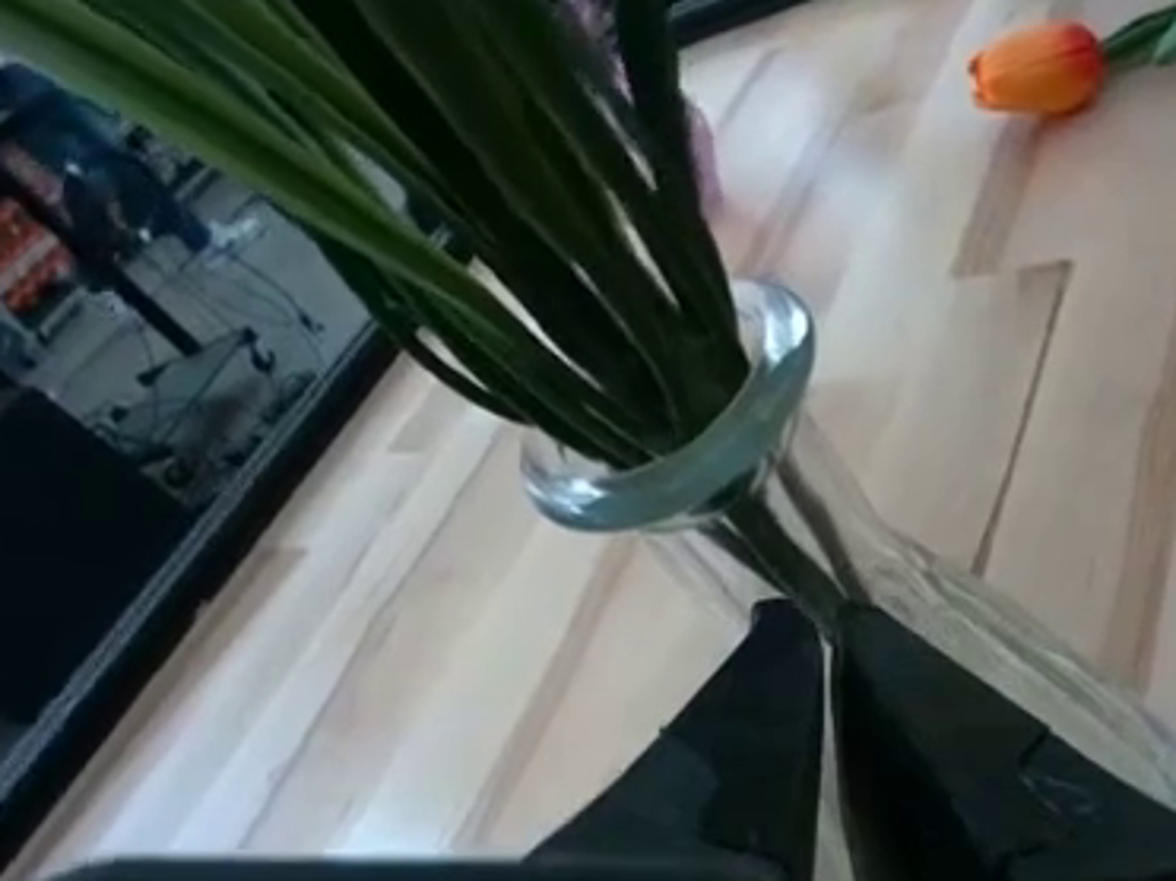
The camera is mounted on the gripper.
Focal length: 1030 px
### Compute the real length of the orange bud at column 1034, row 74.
5 cm

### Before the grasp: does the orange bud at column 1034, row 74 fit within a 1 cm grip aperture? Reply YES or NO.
NO

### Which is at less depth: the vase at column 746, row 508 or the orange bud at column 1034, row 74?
The vase

